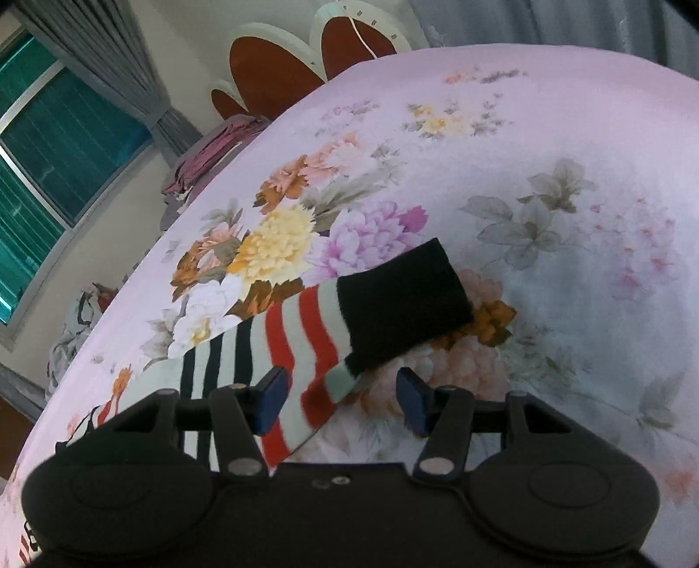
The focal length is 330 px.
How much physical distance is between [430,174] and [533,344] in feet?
0.627

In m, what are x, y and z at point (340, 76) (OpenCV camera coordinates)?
(-0.010, -0.535, 0.652)

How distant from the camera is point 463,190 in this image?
24.6 cm

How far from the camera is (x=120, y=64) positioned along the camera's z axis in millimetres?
1129

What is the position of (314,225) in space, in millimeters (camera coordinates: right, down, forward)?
(-30, -73, 320)

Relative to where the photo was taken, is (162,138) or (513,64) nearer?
(513,64)

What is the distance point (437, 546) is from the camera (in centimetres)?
3.7

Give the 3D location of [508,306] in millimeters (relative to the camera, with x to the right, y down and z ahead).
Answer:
(95, 4, 172)

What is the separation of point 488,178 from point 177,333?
1.169ft

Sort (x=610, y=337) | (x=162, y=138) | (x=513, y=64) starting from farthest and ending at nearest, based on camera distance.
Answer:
(x=162, y=138) → (x=513, y=64) → (x=610, y=337)

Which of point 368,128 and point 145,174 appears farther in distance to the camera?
point 145,174

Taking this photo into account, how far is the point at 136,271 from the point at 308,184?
1.352 feet

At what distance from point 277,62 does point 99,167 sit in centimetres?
125.5

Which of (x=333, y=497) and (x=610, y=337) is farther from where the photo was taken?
(x=610, y=337)

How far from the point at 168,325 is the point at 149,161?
1.709 m

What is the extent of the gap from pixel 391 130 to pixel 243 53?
119.6cm

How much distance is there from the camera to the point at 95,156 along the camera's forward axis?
136.2cm

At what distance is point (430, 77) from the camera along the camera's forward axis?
0.420 metres

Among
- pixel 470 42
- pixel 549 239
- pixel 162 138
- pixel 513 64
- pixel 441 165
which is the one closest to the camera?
pixel 549 239

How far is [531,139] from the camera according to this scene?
0.794 ft

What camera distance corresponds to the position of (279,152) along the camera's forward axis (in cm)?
50.3

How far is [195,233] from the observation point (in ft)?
1.591

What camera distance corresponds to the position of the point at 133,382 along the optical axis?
1.058 ft
